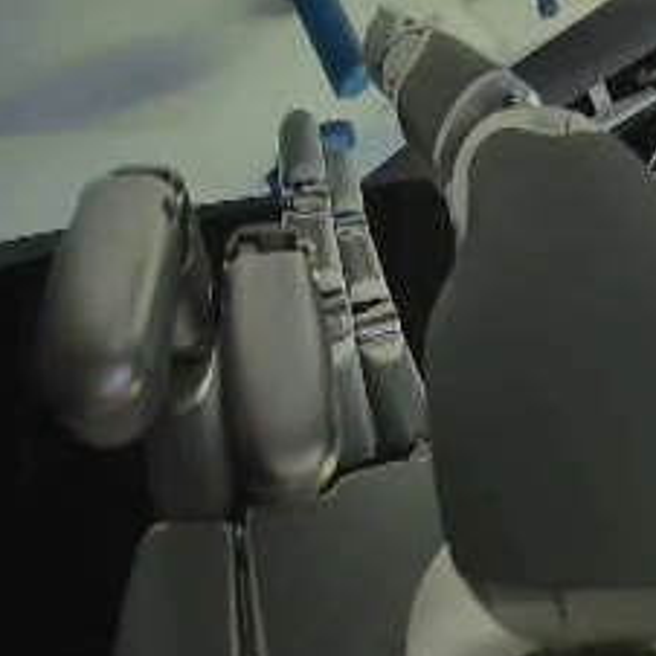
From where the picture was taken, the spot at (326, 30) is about 5 inches away.
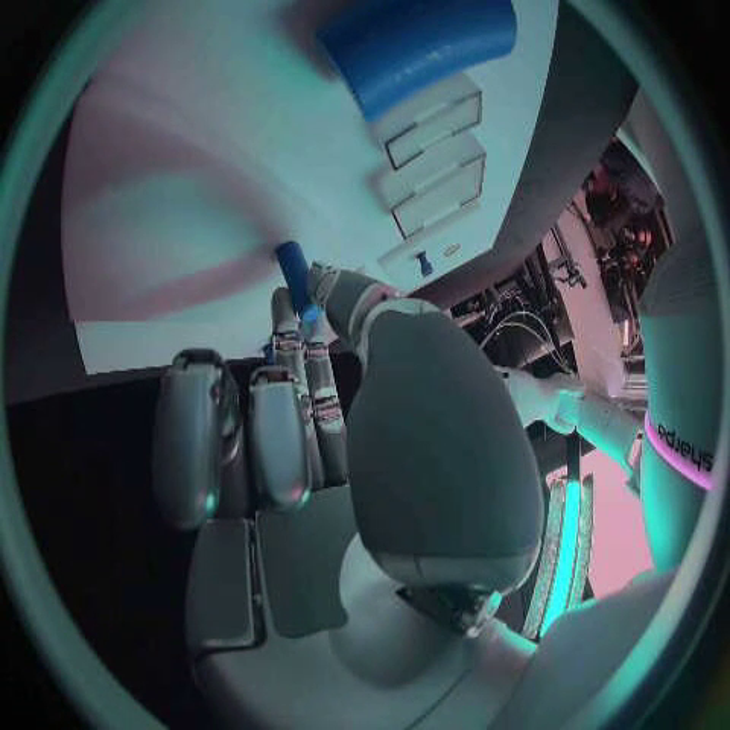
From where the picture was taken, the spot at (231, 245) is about 4 inches away.
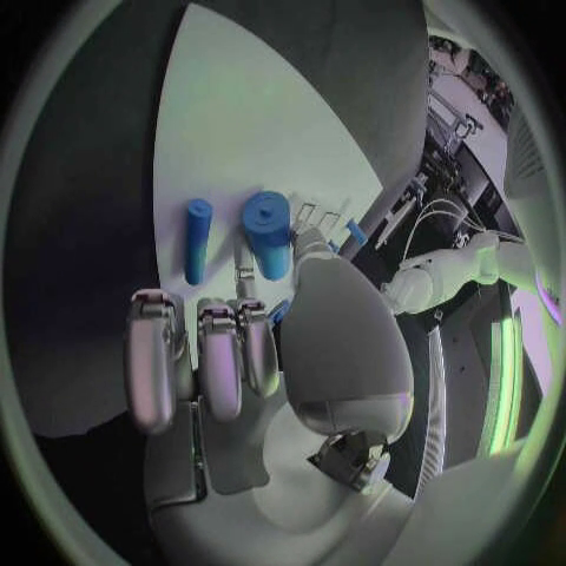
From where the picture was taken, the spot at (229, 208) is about 4 inches away.
